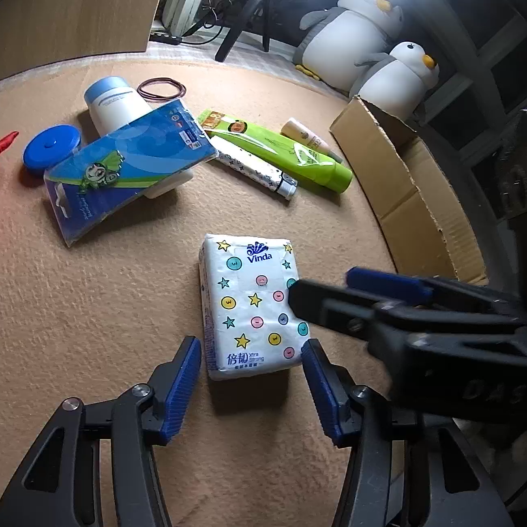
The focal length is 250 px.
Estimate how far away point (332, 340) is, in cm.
17.1
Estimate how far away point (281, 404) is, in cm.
14.0
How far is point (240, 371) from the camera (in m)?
0.113
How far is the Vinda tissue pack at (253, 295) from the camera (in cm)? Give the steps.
Actual size ≈ 7.4 cm
Endpoints: (250, 237), (259, 374)
Size in pixels = √((259 − 250)² + (374 − 237)²) = 137 px
Depth = focal length × actual size ÷ size in pixels = 250 × 7.4 ÷ 137 = 13.5 cm
